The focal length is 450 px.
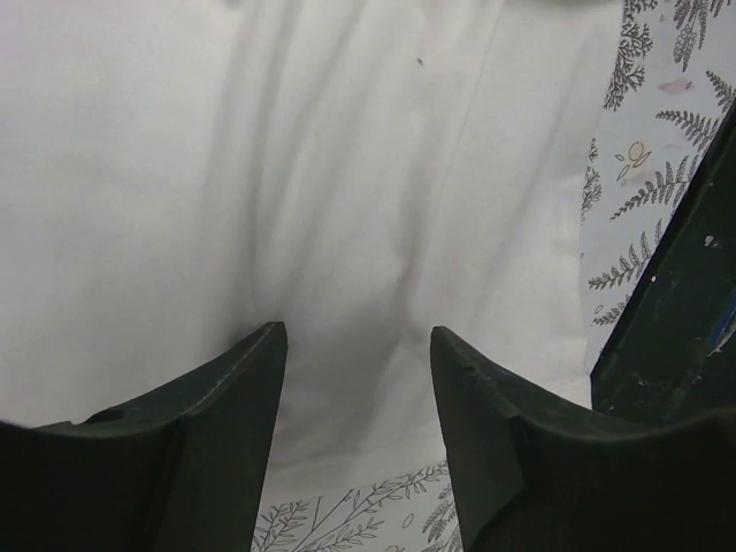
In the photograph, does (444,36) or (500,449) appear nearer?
(500,449)

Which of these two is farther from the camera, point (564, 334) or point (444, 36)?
point (564, 334)

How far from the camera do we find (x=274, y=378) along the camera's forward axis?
0.444ft

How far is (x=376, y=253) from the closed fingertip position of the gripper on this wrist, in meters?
0.03

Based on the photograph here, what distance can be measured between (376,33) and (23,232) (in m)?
0.11

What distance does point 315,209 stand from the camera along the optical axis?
14.0 centimetres

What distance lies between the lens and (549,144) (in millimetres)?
163

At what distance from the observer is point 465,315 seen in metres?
0.17

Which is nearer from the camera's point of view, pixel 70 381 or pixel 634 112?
pixel 70 381

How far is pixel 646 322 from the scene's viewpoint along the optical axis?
0.707 ft

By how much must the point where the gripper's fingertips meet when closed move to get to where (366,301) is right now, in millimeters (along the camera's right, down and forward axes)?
(4, -11, 5)

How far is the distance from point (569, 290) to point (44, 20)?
0.634 ft

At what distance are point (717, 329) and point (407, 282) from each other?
0.628ft

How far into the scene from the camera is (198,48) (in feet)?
0.38

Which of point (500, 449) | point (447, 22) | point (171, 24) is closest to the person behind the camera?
point (500, 449)

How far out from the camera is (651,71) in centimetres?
17.1

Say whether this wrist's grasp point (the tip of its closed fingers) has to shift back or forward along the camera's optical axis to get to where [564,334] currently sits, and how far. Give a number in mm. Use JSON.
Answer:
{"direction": "forward", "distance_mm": 43}

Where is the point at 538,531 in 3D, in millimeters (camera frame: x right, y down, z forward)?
(27, 37, 66)

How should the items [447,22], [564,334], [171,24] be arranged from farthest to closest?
[564,334] → [447,22] → [171,24]

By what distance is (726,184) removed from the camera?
20.6 cm

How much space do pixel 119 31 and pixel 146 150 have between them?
0.094 feet

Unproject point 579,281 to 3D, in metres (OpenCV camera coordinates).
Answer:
(0.093, 0.000, 0.189)

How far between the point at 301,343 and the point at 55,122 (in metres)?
0.09

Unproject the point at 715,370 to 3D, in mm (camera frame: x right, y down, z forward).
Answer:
(196, 50, 245)

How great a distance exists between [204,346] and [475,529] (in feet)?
0.30

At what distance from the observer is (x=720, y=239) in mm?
216

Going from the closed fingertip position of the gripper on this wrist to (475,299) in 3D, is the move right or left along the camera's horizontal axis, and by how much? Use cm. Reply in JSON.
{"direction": "right", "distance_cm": 4.5}
